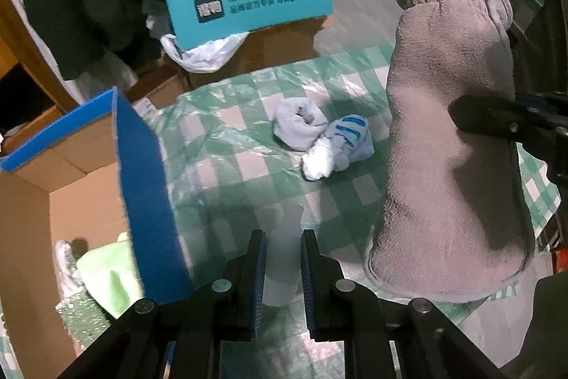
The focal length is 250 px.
I want the one farther from the camera, the table at pixel (241,157) or the teal sign at pixel (249,3). Use a full sentence.
Of the table at pixel (241,157) and the teal sign at pixel (249,3), the one farther from the camera is the teal sign.

Report the depth value at the light green cloth at pixel (108,273). Give it in cm. Use a full sentence.
From the viewpoint of this photo, the light green cloth at pixel (108,273) is 18.7 cm away.

How wide is the rolled grey sock at pixel (299,124) where the fingers would close on it, in cm? Use a full sentence.
Edge to edge, the rolled grey sock at pixel (299,124) spans 5.6 cm.

depth from camera for the rolled grey sock at pixel (299,124)
Give it in cm. Use a full sentence.
The camera depth at the rolled grey sock at pixel (299,124) is 26.4 cm.

In three-dimensional space, how far apart are the light green cloth at pixel (108,273) and the teal sign at pixel (249,3), in cm? Use a full sentence.
Measured point to point, the light green cloth at pixel (108,273) and the teal sign at pixel (249,3) are 48.8 cm apart.

